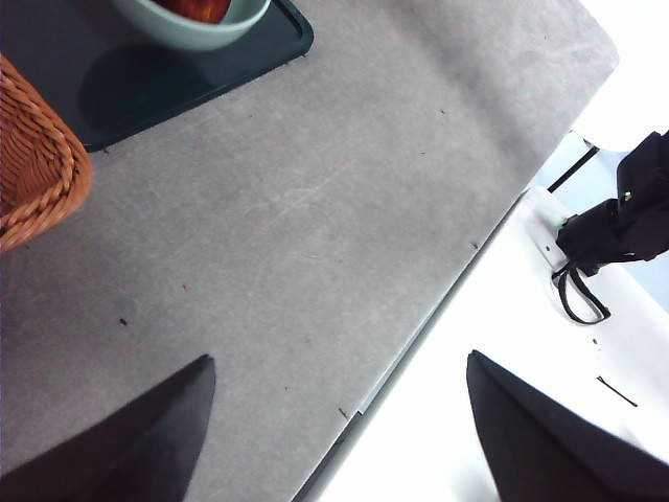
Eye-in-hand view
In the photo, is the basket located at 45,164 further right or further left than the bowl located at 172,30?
Left
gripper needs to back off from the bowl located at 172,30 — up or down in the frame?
Down
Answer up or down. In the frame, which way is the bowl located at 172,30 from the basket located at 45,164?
Up
